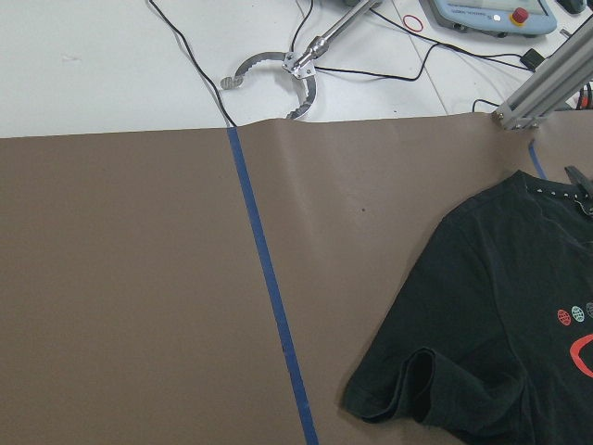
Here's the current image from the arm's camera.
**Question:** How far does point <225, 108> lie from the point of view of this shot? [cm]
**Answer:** 59.9 cm from the camera.

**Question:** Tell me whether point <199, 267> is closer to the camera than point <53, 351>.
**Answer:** No

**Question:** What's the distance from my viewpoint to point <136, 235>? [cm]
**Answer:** Around 38.0 cm.

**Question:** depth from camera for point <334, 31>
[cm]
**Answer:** Looks like 68.2 cm.

